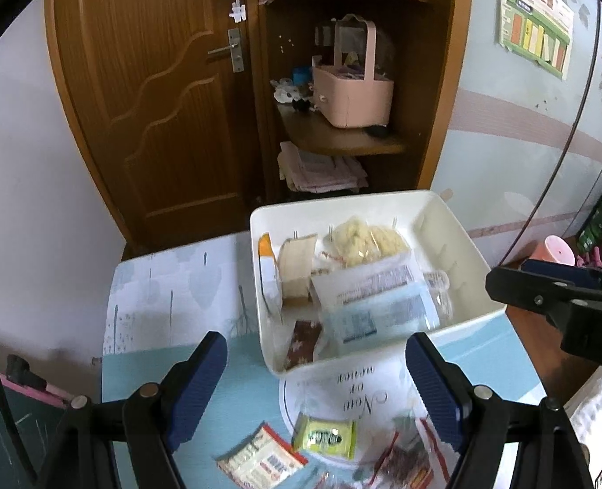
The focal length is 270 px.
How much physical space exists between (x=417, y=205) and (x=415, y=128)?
28.3 centimetres

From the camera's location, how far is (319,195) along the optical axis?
942 millimetres

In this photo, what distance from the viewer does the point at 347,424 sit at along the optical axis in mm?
252

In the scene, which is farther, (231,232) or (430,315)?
(231,232)

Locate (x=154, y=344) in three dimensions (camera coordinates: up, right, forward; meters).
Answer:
(-0.142, -0.218, 0.337)

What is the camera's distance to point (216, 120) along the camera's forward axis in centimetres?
101.8

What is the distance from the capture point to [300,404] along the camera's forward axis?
0.927ft

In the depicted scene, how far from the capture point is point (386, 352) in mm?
259

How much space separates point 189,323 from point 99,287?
98.6 centimetres

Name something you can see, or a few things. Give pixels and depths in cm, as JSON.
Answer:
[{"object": "white bin", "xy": [459, 240], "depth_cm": 36.3}, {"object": "pink basket", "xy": [352, 95], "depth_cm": 60.6}, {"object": "wooden door", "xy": [152, 98], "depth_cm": 86.3}, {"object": "green packet", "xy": [325, 437], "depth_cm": 23.9}]

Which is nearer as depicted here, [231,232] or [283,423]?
[283,423]

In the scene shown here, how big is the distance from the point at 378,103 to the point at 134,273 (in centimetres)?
69.5

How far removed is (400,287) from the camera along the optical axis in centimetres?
31.2

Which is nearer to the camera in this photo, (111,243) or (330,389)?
(330,389)

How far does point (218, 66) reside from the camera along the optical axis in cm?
84.7

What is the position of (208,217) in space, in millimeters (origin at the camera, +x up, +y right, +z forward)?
(145, -481, 1357)

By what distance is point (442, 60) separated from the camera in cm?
40.7

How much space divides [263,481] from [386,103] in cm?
81.8
